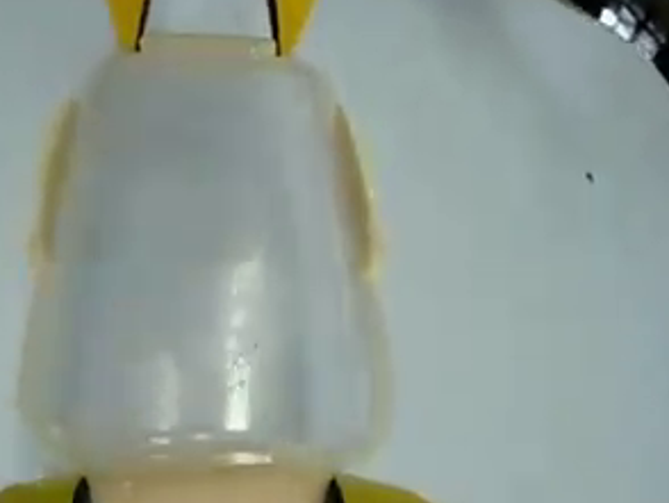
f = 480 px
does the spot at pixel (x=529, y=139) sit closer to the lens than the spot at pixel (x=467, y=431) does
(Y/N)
N
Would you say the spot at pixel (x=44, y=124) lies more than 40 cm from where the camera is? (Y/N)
N
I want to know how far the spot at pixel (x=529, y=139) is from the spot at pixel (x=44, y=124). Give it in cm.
Looks like 39.7 cm.
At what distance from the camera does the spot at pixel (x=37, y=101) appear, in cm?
It's roughly 25.5 cm from the lens.
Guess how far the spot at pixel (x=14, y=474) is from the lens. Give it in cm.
It's roughly 15.0 cm from the lens.
